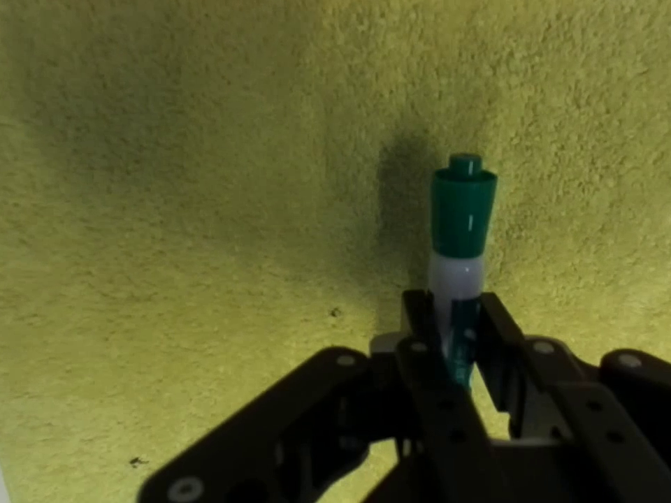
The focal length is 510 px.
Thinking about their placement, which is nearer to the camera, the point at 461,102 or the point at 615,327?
the point at 461,102

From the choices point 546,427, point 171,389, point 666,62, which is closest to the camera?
point 546,427

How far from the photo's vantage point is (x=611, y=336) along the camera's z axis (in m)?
0.194

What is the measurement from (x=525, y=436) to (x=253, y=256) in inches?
4.11

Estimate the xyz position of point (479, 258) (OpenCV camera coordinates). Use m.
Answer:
(0.043, 0.002, 0.152)

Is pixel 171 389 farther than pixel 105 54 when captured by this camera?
Yes

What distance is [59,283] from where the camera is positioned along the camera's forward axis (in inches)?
7.29

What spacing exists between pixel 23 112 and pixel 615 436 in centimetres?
17.7

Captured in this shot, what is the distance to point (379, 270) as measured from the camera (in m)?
0.183

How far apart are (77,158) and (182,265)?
1.85 inches

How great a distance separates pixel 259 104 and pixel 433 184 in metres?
0.059

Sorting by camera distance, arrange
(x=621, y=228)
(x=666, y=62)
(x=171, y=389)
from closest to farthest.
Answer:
(x=666, y=62), (x=621, y=228), (x=171, y=389)

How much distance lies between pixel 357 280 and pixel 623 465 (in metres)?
0.116

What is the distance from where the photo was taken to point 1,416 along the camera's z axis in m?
0.211

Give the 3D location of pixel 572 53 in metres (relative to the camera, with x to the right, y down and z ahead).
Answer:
(0.071, -0.060, 0.152)

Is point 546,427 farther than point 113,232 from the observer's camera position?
No

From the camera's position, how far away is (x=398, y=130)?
162mm

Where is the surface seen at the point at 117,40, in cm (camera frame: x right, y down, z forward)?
(-6.3, -6.1, 15.2)

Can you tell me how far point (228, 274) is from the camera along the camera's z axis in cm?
18.4

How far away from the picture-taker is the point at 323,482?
0.113 meters

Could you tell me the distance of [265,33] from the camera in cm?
15.1

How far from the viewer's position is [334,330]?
19.4 cm

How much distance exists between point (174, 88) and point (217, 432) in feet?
0.349
